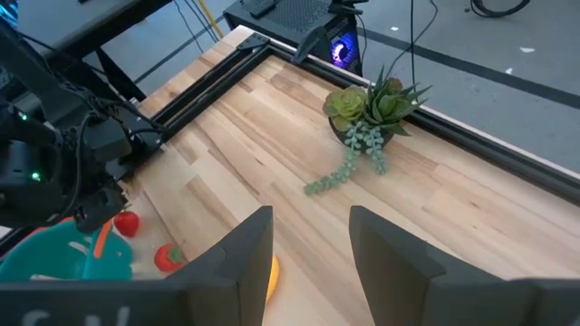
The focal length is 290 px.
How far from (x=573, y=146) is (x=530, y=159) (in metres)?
1.211

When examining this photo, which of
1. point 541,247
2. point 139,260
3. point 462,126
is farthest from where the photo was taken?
point 139,260

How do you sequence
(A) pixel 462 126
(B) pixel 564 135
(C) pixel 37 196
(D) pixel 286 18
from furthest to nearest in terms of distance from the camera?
(B) pixel 564 135 → (D) pixel 286 18 → (A) pixel 462 126 → (C) pixel 37 196

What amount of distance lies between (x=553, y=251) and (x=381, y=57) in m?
1.695

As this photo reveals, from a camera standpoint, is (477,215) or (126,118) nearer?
(477,215)

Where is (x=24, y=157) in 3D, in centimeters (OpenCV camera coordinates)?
(-25.9, -0.7, 28.7)

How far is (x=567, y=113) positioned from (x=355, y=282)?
1511 mm

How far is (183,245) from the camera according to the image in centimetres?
45.6

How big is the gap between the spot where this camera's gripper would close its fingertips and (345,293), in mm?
286

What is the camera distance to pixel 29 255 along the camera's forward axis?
443 mm

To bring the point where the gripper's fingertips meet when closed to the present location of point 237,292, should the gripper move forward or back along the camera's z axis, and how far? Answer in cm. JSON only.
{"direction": "back", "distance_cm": 5.2}

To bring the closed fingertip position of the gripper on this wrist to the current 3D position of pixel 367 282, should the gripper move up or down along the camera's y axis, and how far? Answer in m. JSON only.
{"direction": "down", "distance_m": 0.017}

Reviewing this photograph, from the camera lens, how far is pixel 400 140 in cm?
44.5

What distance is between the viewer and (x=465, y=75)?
5.048 ft

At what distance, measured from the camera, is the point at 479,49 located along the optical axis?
1603 mm

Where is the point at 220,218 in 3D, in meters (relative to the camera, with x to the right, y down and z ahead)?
(-0.106, 0.086, 0.464)

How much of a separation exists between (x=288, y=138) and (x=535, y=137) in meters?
1.309

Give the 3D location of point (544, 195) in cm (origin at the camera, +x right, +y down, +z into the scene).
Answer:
(30.7, 3.7, 34.8)

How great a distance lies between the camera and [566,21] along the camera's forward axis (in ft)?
5.023

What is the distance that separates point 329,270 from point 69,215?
1.041ft

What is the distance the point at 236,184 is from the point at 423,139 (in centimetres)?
30.2

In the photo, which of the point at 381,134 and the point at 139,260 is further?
the point at 139,260

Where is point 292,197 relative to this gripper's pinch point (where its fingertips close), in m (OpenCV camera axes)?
(-0.004, 0.032, 0.337)

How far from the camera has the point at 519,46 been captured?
1.535m

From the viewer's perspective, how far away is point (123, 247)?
1.500ft

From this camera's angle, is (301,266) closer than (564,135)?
Yes

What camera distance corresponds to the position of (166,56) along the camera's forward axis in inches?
99.74
